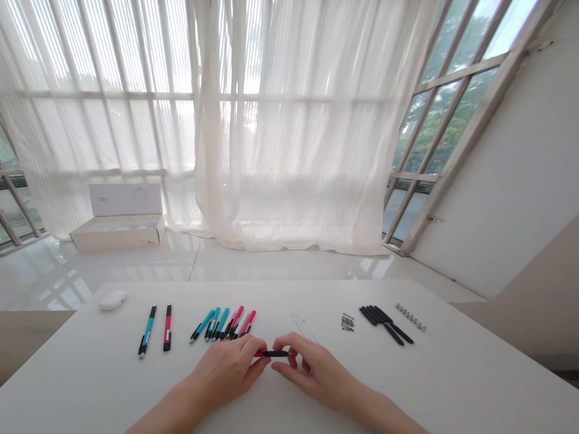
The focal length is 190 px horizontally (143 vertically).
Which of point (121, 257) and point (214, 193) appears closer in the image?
point (214, 193)

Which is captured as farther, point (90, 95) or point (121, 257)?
point (121, 257)

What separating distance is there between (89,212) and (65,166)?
1.040 ft

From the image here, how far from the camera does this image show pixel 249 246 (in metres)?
0.86

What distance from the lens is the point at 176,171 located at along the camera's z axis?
827mm

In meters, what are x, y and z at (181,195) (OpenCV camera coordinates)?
(-0.562, -0.151, 0.885)

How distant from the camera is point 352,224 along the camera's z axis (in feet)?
3.54

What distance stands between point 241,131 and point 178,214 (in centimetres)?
64.3

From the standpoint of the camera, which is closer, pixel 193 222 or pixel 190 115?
pixel 190 115

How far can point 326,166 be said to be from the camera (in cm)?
98.9

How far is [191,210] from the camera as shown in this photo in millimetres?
951

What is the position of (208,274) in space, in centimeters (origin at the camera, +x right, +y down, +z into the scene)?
(-51.1, 49.7, 111.8)

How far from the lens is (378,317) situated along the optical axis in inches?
19.88

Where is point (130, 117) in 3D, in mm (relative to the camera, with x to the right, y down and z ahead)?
(-691, -595, 671)

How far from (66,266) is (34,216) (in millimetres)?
473

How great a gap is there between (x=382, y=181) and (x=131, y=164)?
1.22 meters

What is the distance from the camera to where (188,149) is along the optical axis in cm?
80.7

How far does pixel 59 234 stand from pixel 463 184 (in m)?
1.74

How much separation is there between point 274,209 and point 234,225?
234mm

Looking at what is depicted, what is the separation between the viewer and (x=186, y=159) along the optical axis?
0.82 m

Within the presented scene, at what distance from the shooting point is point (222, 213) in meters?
0.85
